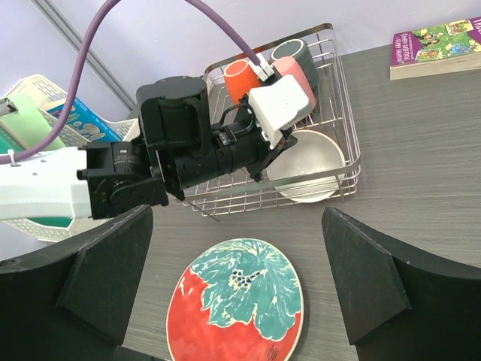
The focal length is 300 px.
> How far forward, along the gripper's axis, is the bowl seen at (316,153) from the tips of the jaws?
A: 26.0 cm B: 14.0 cm C: 4.0 cm D: 7.5 cm
A: 26.0 cm
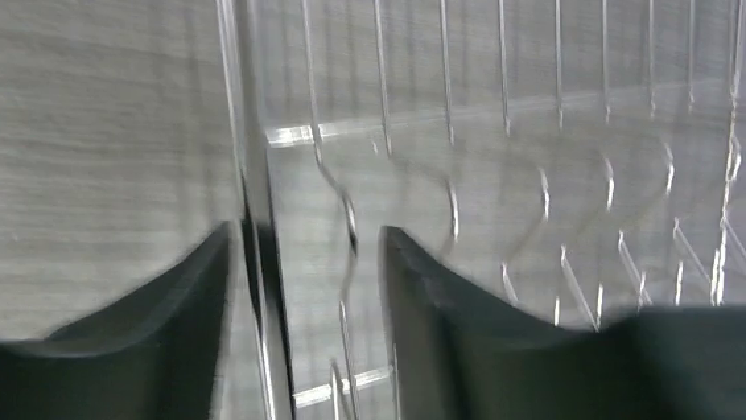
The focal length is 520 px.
> How far forward, along the gripper's axis, is the dish rack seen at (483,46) from the tips of the jaws?
A: 12.4 cm B: 24.2 cm
A: 12.4 cm
